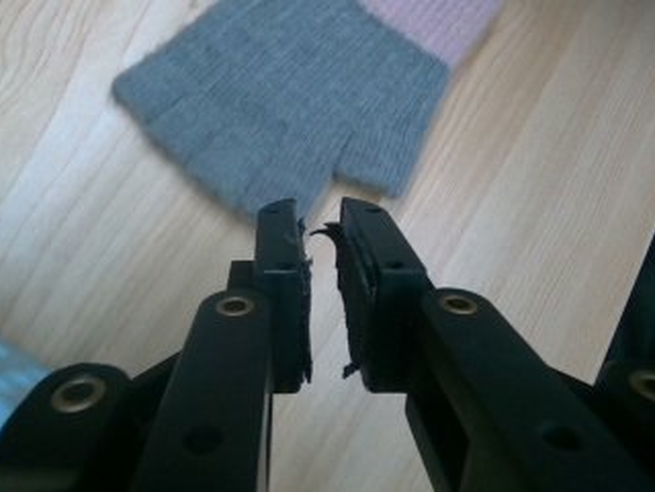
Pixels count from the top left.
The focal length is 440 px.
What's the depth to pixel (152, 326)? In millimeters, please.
Approximately 153 mm.
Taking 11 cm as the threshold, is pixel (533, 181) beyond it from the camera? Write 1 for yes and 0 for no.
1
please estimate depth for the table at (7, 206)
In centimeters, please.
The camera is 14.7 cm from the table at (7, 206).
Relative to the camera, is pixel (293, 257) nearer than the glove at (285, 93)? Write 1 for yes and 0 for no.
1
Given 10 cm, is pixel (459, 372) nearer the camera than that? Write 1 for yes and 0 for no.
1
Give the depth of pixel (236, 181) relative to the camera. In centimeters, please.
It's 16.2 cm away.
